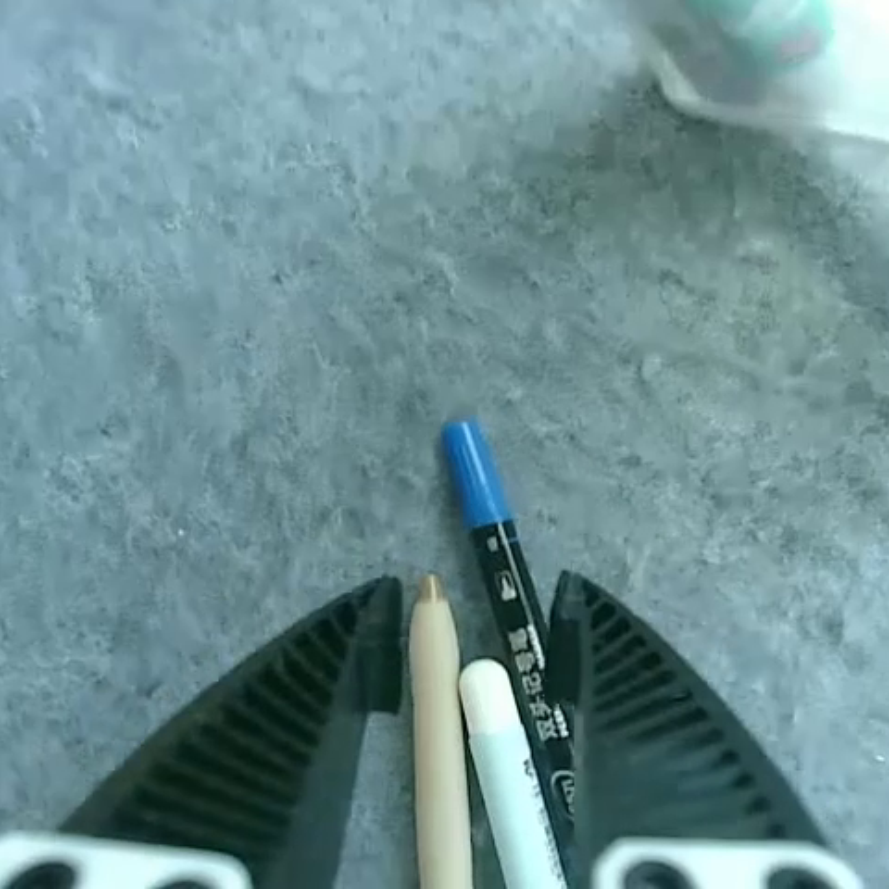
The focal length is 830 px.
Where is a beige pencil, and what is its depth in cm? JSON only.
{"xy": [438, 743], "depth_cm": 17.7}
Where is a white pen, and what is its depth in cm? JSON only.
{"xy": [500, 763], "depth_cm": 17.4}
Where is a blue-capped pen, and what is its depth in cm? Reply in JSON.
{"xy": [478, 478], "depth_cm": 18.8}
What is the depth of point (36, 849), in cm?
7.2
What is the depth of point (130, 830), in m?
0.08
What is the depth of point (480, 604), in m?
0.19
